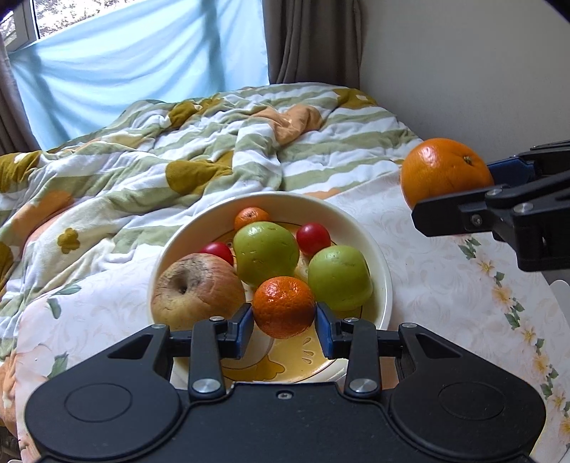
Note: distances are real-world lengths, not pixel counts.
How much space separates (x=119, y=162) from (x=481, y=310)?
85.5 cm

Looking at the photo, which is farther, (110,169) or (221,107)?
(221,107)

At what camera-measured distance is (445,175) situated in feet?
0.332

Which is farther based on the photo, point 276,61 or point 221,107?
point 276,61

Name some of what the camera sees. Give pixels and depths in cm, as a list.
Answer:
- green apples (338, 278): 18.2 cm

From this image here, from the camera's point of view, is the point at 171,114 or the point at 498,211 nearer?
the point at 498,211

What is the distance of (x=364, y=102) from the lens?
860 mm

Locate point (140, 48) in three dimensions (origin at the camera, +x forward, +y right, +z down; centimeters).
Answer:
(82.6, -67.0, -93.0)

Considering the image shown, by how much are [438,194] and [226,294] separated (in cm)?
13.2

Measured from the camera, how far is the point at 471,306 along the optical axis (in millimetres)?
210

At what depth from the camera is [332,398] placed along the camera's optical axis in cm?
5.7

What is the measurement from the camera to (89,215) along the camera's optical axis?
503 mm

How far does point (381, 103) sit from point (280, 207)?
1069 millimetres

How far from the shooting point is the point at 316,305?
0.446ft

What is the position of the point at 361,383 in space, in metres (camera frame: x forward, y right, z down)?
(0.061, 0.020, 0.035)

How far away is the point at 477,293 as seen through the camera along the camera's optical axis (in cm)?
21.8

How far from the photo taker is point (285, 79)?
3.595ft

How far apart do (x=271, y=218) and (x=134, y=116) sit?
3.080ft
